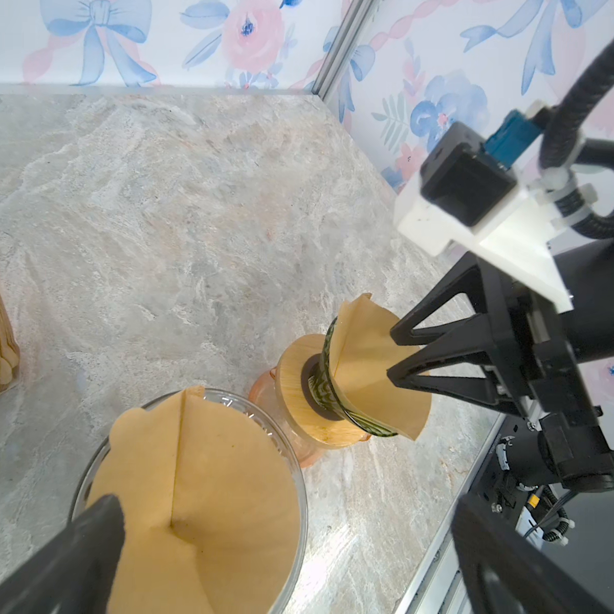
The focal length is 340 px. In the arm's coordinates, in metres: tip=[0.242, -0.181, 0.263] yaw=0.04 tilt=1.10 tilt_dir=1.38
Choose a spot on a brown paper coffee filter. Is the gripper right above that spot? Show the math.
Brown paper coffee filter: pixel (366, 350)
Spot straight below the gripper: (189, 539)
Gap right in the picture ≈ 0.122 m
Gap up in the picture ≈ 0.126 m
Picture right, in the arm's axes = (cos(yaw), sin(yaw)) = (cos(0.04), sin(0.04)) = (0.999, 0.040)
Picture up, in the arm's axes = (-sin(yaw), cos(yaw)) = (-0.040, 0.999)
Move = gap right · picture right + gap up · picture up = 0.122 · (0.999, 0.040) + 0.126 · (-0.040, 0.999) = (0.117, 0.131) m
New position = tip + move = (0.242, -0.181) + (0.117, 0.131) = (0.359, -0.050) m
Length of the move = √(0.117² + 0.131²) = 0.176 m
Lined up (within 0.02 m)? 0.176 ≥ 0.02, so no
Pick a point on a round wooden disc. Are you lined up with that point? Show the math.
Round wooden disc: pixel (332, 433)
Spot straight below the gripper: (189, 539)
Gap right in the picture ≈ 0.112 m
Gap up in the picture ≈ 0.073 m
Picture right, in the arm's axes = (cos(yaw), sin(yaw)) = (cos(0.04), sin(0.04)) = (0.999, 0.040)
Picture up, in the arm's axes = (-sin(yaw), cos(yaw)) = (-0.040, 0.999)
Move = gap right · picture right + gap up · picture up = 0.112 · (0.999, 0.040) + 0.073 · (-0.040, 0.999) = (0.109, 0.077) m
New position = tip + move = (0.242, -0.181) + (0.109, 0.077) = (0.351, -0.104) m
Length of the move = √(0.109² + 0.077²) = 0.133 m
Lined up (within 0.02 m)? 0.133 ≥ 0.02, so no
